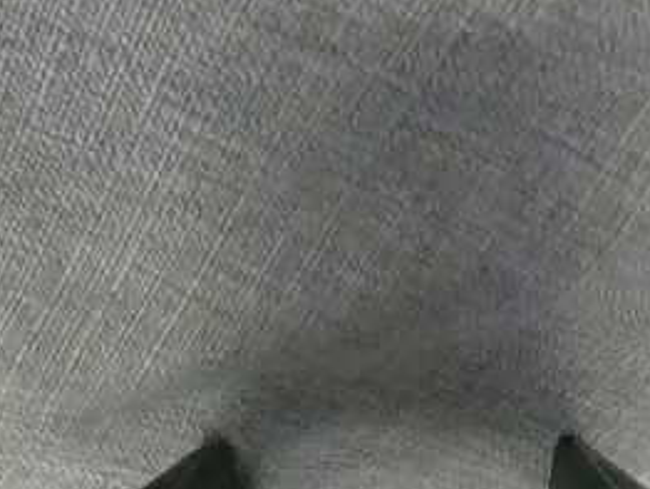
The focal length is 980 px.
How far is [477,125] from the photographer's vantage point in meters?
0.114

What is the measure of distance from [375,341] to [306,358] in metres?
0.010

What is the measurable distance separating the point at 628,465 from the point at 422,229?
55 mm

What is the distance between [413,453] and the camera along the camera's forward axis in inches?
5.73

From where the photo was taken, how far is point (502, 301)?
0.421 ft

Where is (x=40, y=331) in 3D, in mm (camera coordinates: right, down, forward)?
(-38, 12, 134)

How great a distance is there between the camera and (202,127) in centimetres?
11.5

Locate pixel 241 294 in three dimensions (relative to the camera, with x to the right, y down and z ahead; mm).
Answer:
(-11, 7, 129)

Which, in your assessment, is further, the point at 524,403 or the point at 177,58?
the point at 524,403

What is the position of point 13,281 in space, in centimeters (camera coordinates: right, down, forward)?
(-4.0, 0.5, 12.9)

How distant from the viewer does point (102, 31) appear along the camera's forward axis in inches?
4.31

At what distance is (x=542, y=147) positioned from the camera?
0.115m

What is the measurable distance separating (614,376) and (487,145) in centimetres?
4.2

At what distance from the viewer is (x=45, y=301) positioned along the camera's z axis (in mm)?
131

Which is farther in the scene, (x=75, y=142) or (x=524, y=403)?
(x=524, y=403)

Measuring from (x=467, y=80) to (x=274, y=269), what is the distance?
0.115 ft

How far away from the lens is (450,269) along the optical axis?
126 mm

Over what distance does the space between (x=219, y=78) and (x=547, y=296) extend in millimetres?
50

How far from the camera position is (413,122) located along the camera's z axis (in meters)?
0.114

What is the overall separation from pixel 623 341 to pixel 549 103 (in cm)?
3.9
